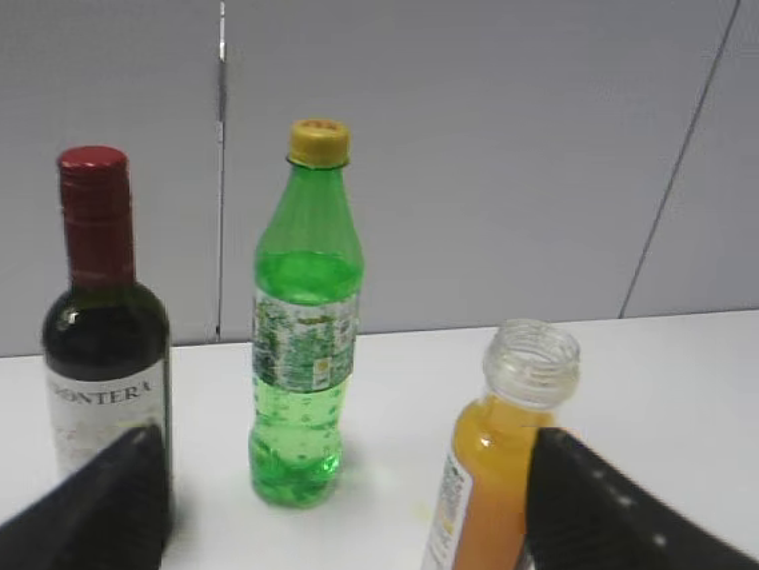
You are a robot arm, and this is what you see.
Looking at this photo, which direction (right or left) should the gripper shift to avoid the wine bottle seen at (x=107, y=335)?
right
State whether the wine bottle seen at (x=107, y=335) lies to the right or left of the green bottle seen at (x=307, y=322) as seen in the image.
left
